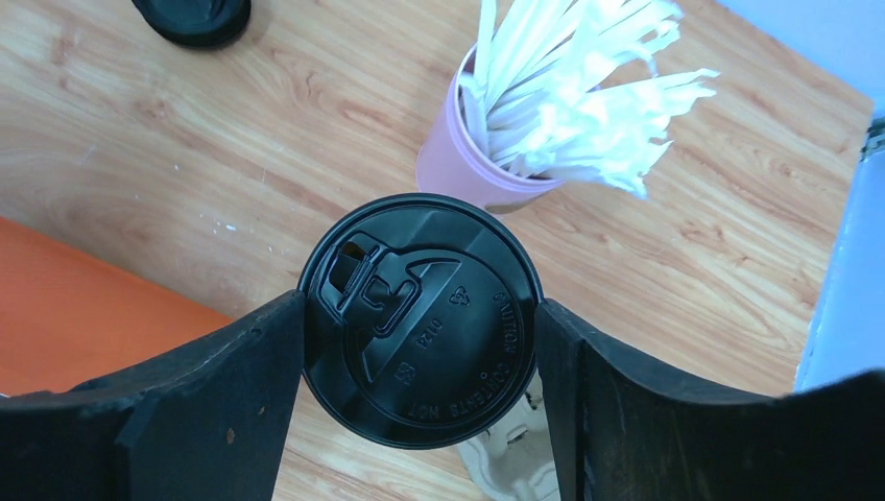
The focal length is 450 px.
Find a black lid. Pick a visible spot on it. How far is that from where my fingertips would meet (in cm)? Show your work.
Where the fingertips would meet: at (420, 302), depth ≈ 14.9 cm
Black lid: at (419, 284), depth ≈ 13.8 cm
Ahead = object depth - fingertip depth = 13.8 - 14.9 = -1.1 cm
Right of the fingertips ≈ 0.0 cm
Down from the fingertips ≈ -0.7 cm
Total distance = √(ahead² + right² + down²) = √((-1.1)² + 0.0² + (-0.7)²) = 1.3 cm
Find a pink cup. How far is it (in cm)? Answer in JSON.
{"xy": [456, 172], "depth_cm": 32.1}
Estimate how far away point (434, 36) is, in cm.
45.2
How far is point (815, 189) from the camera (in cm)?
51.8
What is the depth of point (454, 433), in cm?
14.0
